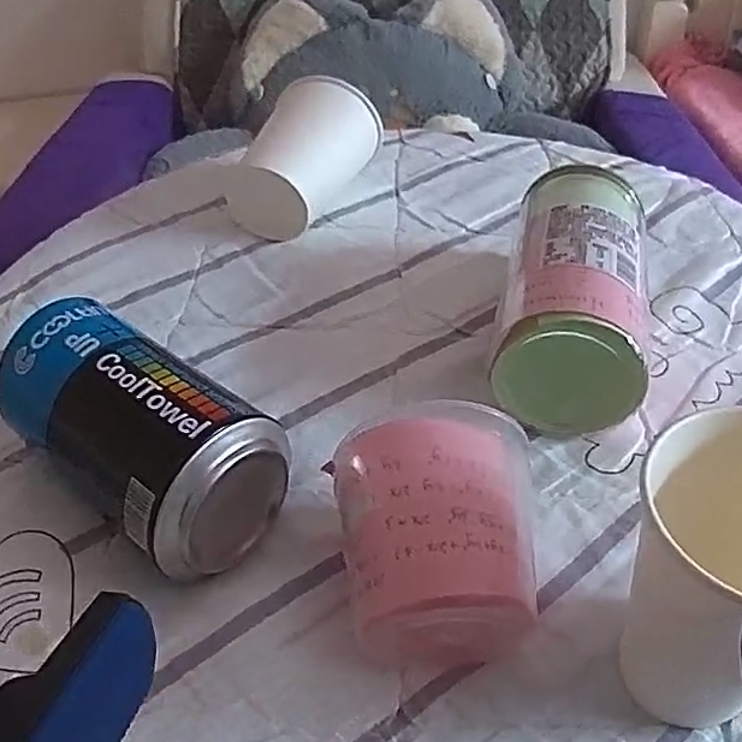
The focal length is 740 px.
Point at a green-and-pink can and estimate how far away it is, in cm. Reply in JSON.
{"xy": [575, 308], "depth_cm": 28.0}
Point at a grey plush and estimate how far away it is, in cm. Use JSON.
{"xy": [377, 61], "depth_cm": 91.7}
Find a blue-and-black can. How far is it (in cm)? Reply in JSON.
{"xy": [148, 428], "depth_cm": 22.4}
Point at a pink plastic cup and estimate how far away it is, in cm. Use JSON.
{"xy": [437, 536], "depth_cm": 21.1}
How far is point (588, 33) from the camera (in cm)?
103.2
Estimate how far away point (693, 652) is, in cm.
18.1
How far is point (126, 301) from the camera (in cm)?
36.4
